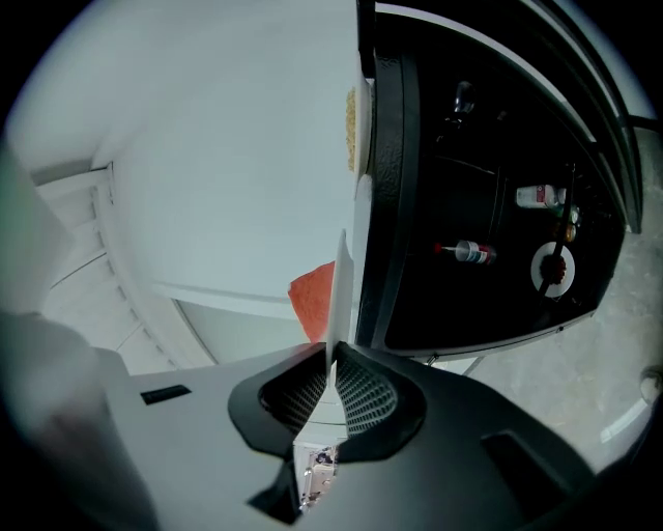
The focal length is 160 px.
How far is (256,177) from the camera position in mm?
427

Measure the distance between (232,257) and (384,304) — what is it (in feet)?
2.089

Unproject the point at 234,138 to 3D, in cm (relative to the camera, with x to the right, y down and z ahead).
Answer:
(-31.0, -40.8, 36.5)

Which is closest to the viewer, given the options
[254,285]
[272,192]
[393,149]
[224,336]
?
[393,149]

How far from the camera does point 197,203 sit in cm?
47.9

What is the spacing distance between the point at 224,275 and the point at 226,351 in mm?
1134

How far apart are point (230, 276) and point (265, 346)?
2.369 ft

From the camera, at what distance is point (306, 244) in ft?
1.709

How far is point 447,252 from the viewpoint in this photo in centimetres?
37.5

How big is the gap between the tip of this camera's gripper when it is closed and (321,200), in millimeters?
426

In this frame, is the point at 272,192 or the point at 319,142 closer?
the point at 319,142

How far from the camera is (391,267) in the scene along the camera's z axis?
12.5 cm

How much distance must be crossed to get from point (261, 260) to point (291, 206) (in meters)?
0.242

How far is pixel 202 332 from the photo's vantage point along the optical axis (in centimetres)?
117.8

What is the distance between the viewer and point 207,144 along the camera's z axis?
0.372 m

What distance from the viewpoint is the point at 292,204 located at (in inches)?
18.18

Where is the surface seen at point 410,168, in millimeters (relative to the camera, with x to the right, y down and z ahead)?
(55, -70, 93)

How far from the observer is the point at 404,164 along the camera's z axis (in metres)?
0.093

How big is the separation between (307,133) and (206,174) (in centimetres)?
38.9

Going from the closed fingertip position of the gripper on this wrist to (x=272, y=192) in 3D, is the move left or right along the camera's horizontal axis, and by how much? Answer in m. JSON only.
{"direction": "left", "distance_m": 0.179}

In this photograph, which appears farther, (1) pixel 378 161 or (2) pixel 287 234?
(2) pixel 287 234

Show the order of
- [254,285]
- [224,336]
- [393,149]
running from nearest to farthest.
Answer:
[393,149] → [254,285] → [224,336]

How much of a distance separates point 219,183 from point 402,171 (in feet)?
1.989

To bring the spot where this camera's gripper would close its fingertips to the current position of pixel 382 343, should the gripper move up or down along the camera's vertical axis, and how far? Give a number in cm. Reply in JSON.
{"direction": "down", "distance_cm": 3.4}

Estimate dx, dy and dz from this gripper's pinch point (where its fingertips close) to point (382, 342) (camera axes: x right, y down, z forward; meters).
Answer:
(0.064, 0.033, 0.057)

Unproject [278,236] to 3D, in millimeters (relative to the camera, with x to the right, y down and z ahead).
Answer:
(-187, -104, 517)

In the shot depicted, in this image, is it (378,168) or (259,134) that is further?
(259,134)
